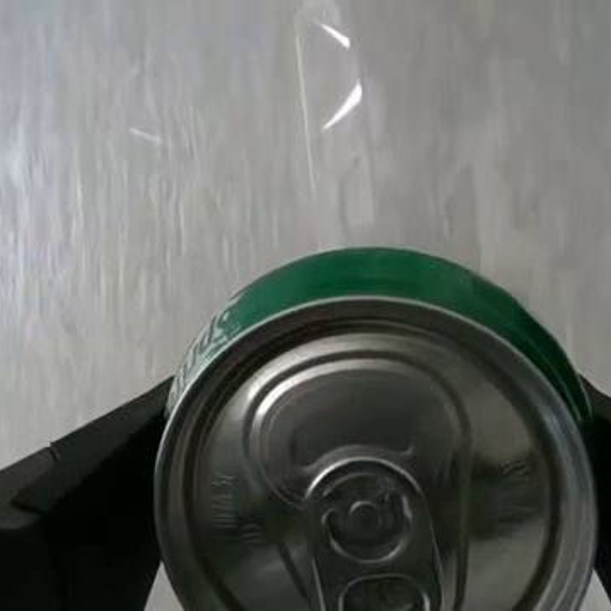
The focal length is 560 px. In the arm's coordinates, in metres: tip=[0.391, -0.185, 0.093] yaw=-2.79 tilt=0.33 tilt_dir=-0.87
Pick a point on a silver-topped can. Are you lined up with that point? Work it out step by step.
Silver-topped can: at (376, 482)
Going straight down, the gripper lands at: (376, 405)
Error right in the picture: about 0.001 m
Error up in the picture: about -0.003 m
Picture right, in the arm's axes = (cos(yaw), sin(yaw)) = (cos(-2.79), sin(-2.79)) = (-0.939, -0.344)
Picture up, in the arm's axes = (-sin(yaw), cos(yaw)) = (0.344, -0.939)
Move = error right * picture right + error up * picture up = 0.001 * (-0.939, -0.344) + (-0.003) * (0.344, -0.939) = (-0.002, 0.002) m
Goal = tip + move = (0.391, -0.185) + (-0.002, 0.002) = (0.389, -0.183) m
Distance to move = sqrt((-0.002)^2 + 0.002^2) = 0.003 m
Lined up (within 0.02 m)? 0.003 < 0.02, so yes
